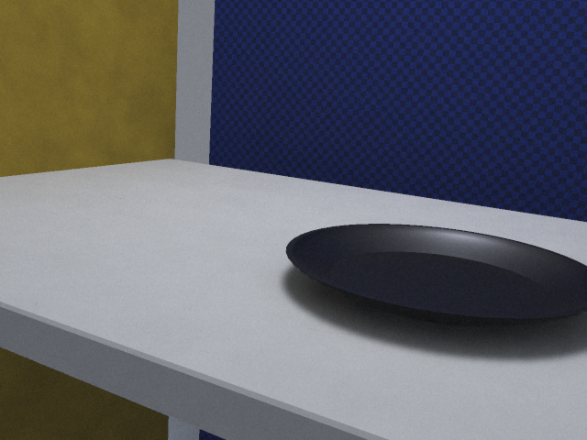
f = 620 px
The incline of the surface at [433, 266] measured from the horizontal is 0°.
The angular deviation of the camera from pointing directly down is 77°.
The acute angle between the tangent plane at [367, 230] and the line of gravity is 55°.
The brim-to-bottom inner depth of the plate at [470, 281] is 16 millimetres.
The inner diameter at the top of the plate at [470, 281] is 215 millimetres.
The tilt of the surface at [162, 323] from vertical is 90°.
